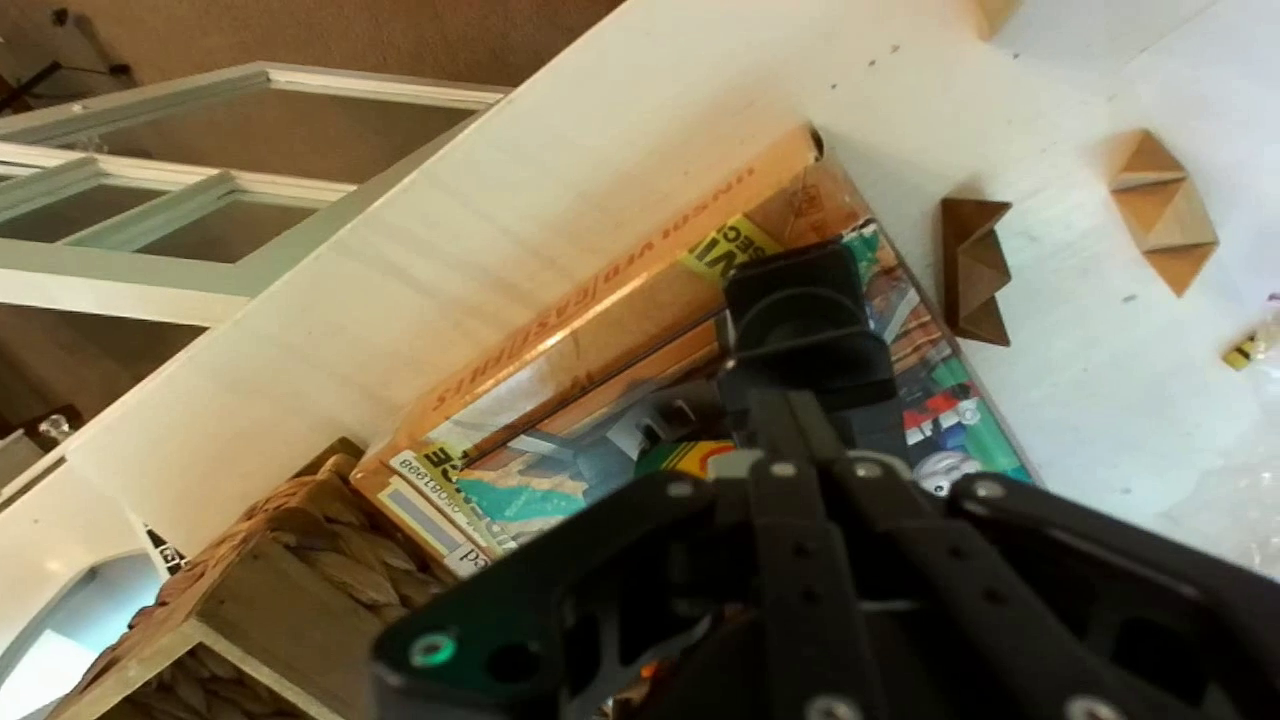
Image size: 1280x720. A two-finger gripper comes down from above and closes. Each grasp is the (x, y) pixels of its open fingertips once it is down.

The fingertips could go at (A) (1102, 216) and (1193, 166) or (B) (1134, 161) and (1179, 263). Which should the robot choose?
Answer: A

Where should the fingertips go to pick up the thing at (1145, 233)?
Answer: [[1102, 243], [1215, 181]]

